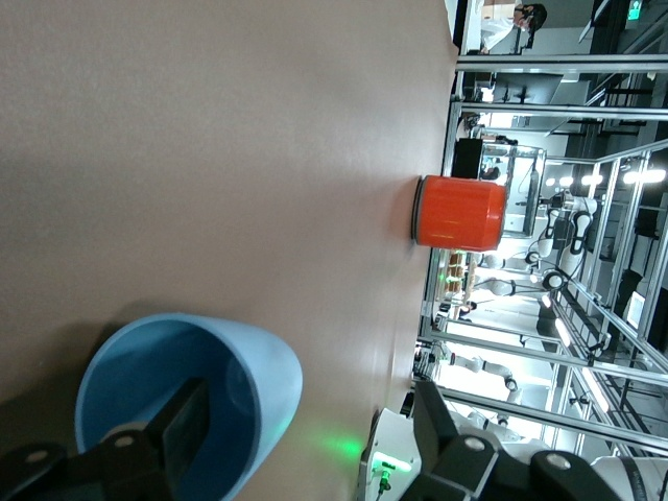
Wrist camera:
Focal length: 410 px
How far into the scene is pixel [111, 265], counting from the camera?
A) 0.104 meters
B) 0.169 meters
B)
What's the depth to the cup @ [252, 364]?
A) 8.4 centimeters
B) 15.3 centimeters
B)
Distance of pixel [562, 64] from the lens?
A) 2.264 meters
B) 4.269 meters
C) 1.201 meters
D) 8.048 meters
C)
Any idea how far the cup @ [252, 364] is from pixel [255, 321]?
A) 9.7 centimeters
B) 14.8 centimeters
B)
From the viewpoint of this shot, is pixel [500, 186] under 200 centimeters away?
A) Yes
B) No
A)
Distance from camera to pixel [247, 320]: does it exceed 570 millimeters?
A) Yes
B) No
B)
